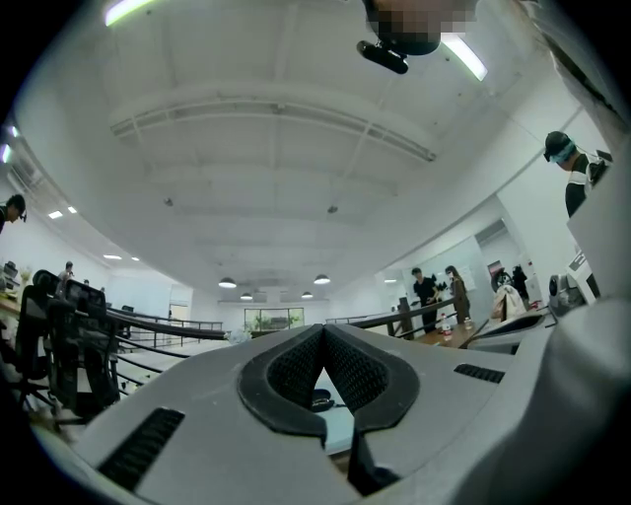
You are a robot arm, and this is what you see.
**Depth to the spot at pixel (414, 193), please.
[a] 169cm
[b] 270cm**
b

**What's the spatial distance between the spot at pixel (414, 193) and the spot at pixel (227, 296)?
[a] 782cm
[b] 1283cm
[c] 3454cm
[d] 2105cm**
a

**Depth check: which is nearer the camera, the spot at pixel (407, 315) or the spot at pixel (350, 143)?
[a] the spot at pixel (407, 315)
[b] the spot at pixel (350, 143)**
a

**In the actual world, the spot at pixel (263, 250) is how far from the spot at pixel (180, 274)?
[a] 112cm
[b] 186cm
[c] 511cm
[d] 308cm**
d

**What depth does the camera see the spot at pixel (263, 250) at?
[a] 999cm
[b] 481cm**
b

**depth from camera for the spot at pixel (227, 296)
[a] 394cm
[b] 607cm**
b

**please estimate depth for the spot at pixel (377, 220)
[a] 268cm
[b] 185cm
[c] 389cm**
c

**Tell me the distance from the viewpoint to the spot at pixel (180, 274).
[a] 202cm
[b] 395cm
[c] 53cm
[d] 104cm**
b

